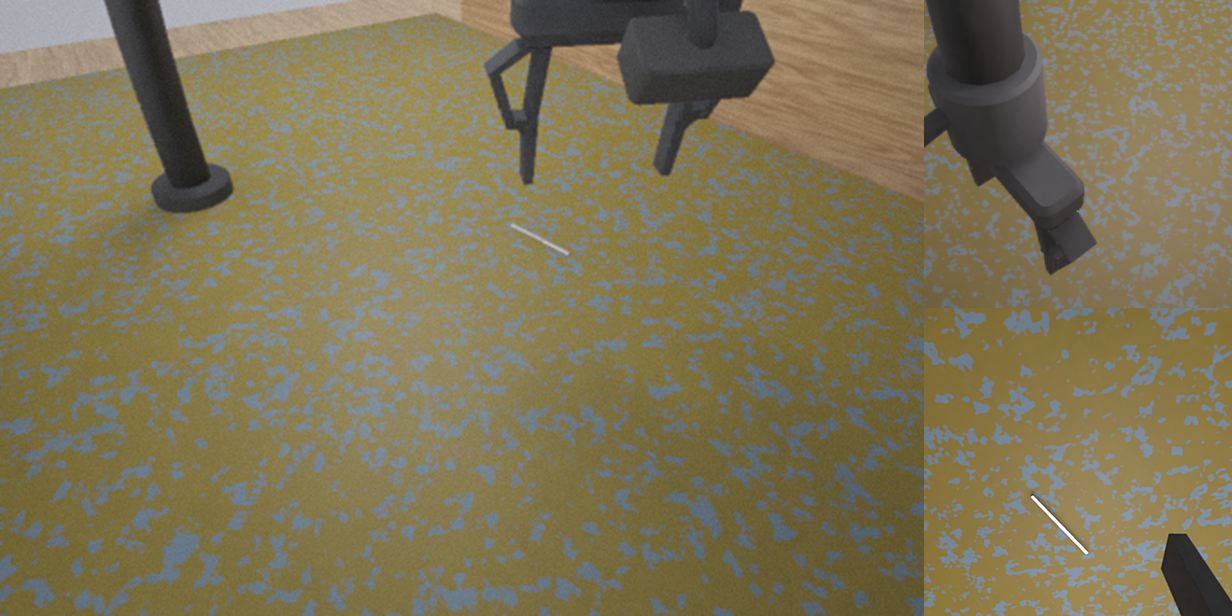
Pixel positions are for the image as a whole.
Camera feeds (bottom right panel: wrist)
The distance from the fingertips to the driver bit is 14 cm.
